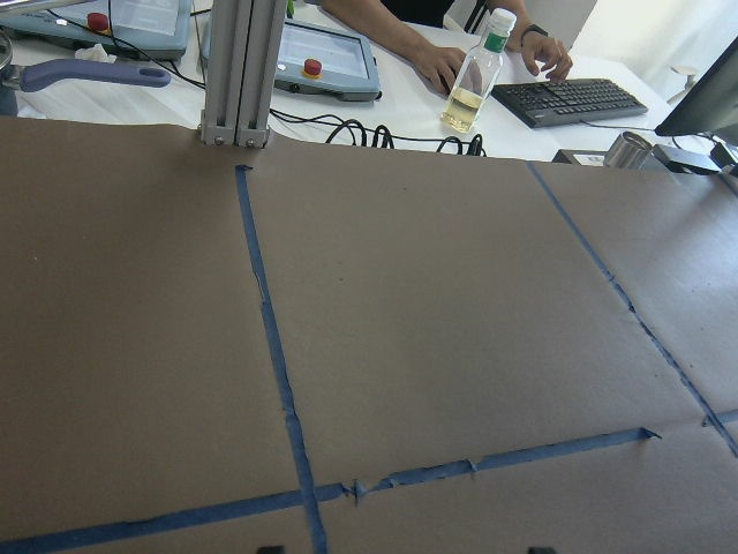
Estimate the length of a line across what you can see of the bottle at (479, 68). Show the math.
True size: about 5.9 cm
Endpoints: (464, 61), (496, 77)
Size in the image = sqrt((496 - 464)^2 + (77 - 61)^2) = 36 px
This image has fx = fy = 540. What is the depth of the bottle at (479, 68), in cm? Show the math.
Distance = focal length * true size / size in the image = 540 * 5.9 / 36 = 88.5 cm
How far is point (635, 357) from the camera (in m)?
0.528
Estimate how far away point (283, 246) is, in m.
0.497
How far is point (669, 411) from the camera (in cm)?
49.1
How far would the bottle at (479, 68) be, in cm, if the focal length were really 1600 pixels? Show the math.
Distance = focal length * true size / size in the image = 1600 * 5.9 / 36 = 262.2 cm
